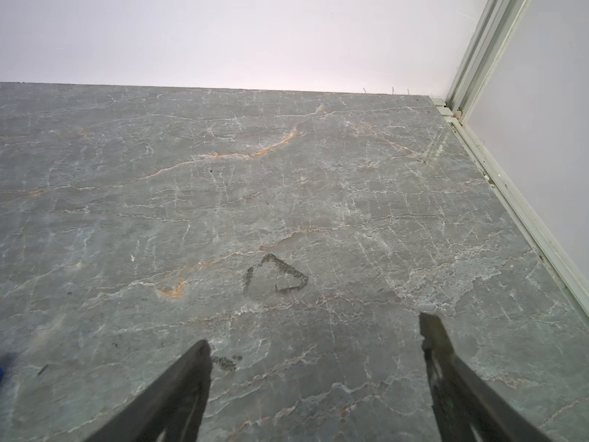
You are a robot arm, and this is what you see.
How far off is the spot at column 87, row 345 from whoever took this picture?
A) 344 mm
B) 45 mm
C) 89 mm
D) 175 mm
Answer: D
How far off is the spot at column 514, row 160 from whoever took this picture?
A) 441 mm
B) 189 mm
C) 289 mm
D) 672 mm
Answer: C
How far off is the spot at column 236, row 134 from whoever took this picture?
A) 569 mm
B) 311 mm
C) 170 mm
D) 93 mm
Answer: B
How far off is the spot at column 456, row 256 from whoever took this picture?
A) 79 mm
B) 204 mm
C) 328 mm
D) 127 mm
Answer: B
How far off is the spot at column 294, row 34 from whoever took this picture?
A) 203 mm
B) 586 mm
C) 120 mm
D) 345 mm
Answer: D
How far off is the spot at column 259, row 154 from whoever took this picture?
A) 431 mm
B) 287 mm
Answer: B
